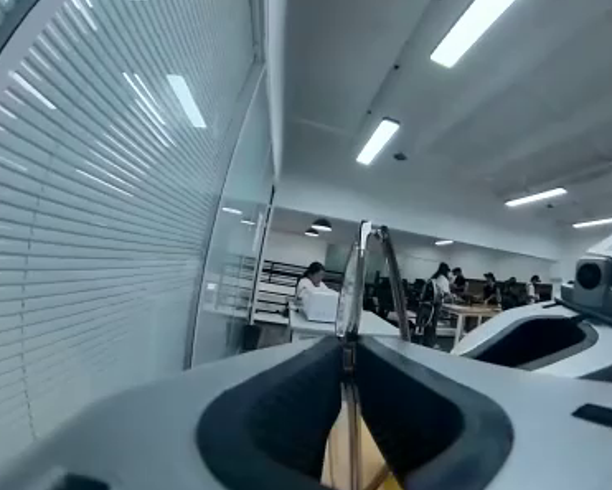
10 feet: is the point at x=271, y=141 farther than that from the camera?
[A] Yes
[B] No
[B] No
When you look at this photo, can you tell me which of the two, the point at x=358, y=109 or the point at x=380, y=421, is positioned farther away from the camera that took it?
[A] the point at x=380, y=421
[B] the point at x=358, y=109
[B] the point at x=358, y=109
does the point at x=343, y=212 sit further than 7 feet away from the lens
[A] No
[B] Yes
[B] Yes
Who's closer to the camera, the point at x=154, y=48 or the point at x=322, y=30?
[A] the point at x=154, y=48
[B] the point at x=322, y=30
[A] the point at x=154, y=48
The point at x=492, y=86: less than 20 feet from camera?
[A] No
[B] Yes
[B] Yes
